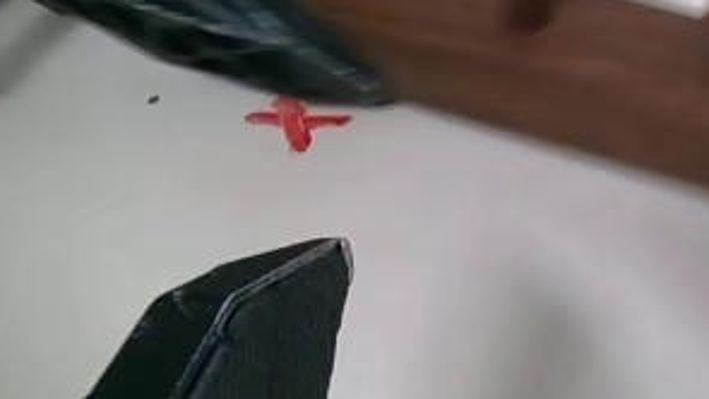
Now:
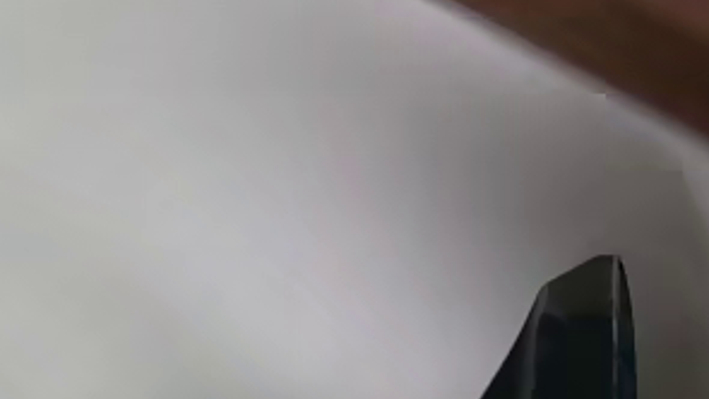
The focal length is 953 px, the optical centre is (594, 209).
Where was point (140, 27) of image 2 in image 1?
[667, 302]
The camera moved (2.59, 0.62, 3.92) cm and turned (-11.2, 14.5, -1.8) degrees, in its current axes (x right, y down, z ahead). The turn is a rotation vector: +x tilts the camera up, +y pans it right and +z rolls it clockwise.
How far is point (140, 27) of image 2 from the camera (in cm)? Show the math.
In image 1: (667, 302)
Lens distortion: small
Corrected for the turn = (667, 302) rotated by (11.2, -14.5, 1.8) degrees = (423, 113)
Parallax in x = 423 - 140 = 283 px
Pixels from centre = 423 - 594 = -171 px
Depth = (focal length × move right - pixels from centre × move ahead) / parallax = (953 × 2.59 - (-171) × 3.92) / 283 = (2468.27 - (-670.32)) / 283 = 3138.59 / 283 = 11.1 cm
